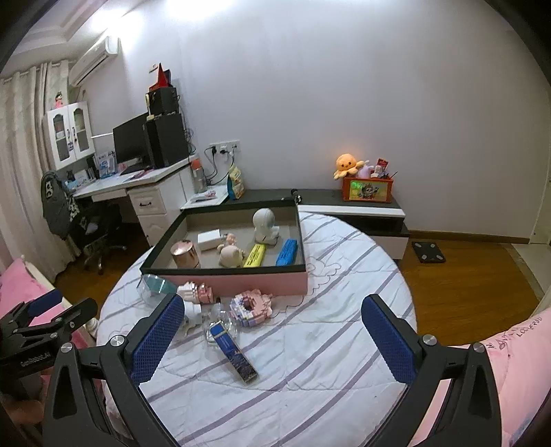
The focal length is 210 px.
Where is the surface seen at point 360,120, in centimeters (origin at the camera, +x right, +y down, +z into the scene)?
(59.8, -77.3, 118.6)

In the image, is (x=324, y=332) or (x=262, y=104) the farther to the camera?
(x=262, y=104)

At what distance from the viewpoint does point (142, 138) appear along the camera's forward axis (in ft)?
4.471

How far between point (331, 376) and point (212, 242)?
1.097 feet

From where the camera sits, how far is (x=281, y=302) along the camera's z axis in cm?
30.8

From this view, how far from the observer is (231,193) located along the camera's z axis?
1459 millimetres

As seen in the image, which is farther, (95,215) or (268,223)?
(95,215)

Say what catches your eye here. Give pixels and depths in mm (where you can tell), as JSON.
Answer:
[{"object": "narrow blue box", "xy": [235, 350], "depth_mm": 220}, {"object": "low cabinet", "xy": [361, 210], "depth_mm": 1176}, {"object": "glass bottle", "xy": [217, 317]}]

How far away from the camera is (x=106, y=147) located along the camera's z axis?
1653 millimetres

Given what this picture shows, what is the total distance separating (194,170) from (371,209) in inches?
49.56

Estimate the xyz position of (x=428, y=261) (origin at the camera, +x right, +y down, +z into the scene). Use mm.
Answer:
(1166, 188, 1254)

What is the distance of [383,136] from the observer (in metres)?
1.201

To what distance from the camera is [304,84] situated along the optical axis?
1.130 meters

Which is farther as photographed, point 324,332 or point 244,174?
point 244,174

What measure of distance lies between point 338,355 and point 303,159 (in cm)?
138.9

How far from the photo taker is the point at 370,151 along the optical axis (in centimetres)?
128.2

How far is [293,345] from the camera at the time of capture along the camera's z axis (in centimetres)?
24.3

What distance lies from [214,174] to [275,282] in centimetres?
147.9
